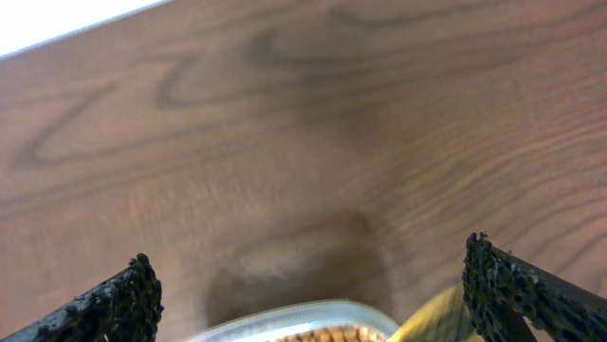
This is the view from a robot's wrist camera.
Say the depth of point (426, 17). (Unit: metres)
That's 0.28 m.
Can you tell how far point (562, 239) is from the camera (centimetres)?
Looks like 24 cm.
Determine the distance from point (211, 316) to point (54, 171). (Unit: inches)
About 7 in.
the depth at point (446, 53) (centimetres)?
Roughly 27 cm.
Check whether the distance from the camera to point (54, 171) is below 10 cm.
No
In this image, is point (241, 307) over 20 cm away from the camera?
Yes
